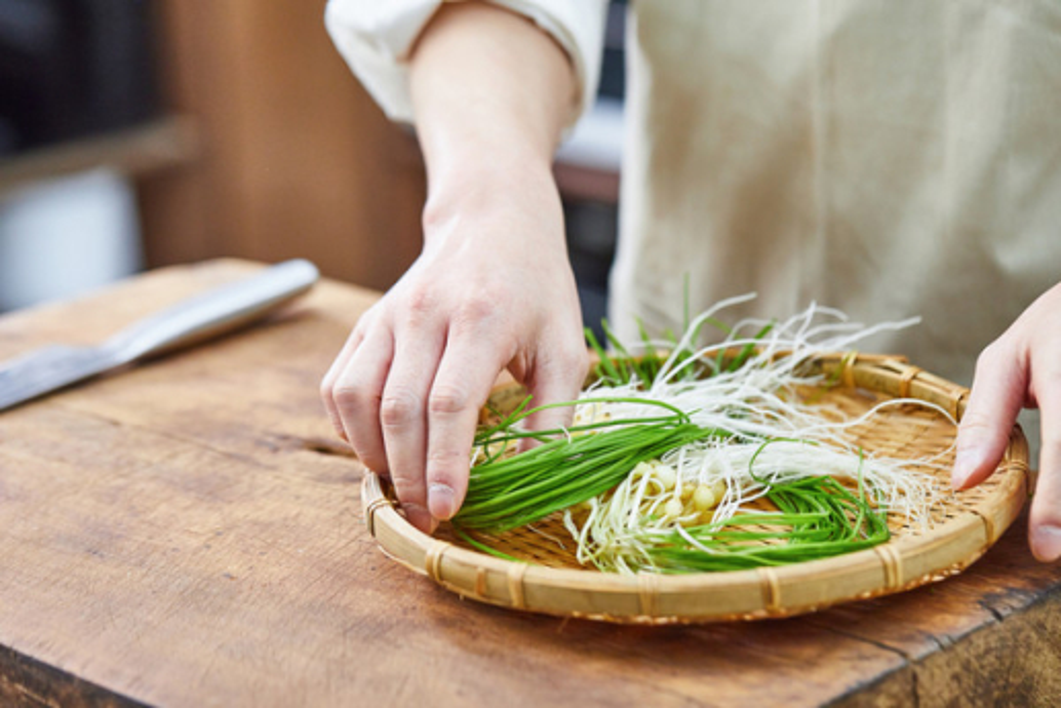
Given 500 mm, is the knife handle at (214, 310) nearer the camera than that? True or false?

False.

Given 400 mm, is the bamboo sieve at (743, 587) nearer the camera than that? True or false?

False.

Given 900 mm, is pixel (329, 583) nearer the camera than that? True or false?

True.

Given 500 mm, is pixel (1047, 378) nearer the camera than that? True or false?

False.

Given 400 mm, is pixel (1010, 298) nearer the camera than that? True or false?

False.

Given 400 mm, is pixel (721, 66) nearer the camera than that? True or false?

False.

